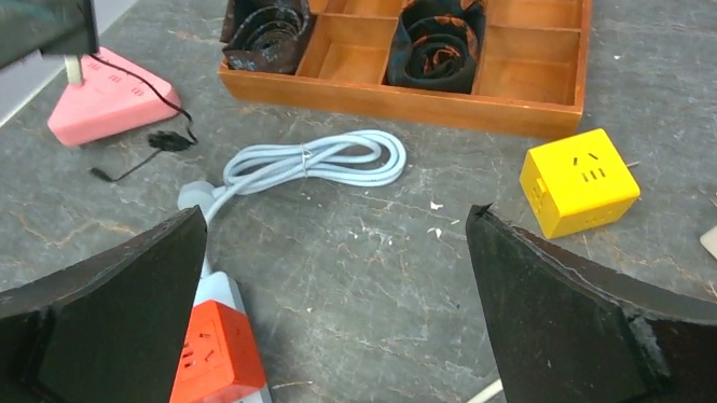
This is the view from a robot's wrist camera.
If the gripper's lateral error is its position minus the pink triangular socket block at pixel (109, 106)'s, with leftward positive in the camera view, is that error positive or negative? negative
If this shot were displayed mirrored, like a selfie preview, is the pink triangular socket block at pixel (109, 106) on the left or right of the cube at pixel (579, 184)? right
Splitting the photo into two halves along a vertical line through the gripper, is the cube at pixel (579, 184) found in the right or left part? right
